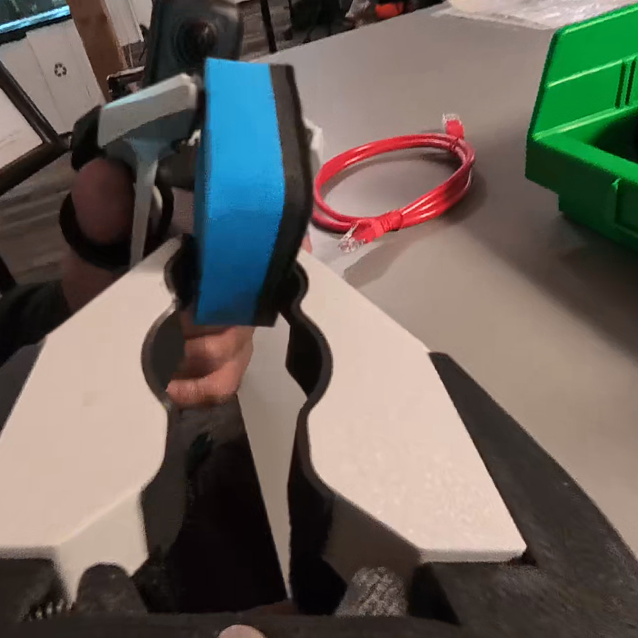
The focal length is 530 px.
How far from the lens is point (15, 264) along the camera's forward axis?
2267 mm

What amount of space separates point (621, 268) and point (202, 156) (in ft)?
0.832

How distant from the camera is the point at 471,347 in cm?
26.5

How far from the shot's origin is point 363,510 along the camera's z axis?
7.2 centimetres

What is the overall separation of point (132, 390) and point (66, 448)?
14 millimetres

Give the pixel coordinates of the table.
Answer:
(569, 415)

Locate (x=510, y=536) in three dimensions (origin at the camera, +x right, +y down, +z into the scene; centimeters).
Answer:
(2.3, 2.7, 7.2)

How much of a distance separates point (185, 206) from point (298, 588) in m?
0.153

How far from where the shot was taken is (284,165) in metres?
0.109

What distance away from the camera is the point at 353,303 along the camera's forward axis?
0.366 ft

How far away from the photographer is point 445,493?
0.076 m

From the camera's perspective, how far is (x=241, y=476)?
22.9cm

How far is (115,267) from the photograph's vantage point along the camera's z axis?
0.202m

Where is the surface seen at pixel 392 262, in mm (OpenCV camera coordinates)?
(42, -35, 326)

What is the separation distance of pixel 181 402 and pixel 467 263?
7.17 inches
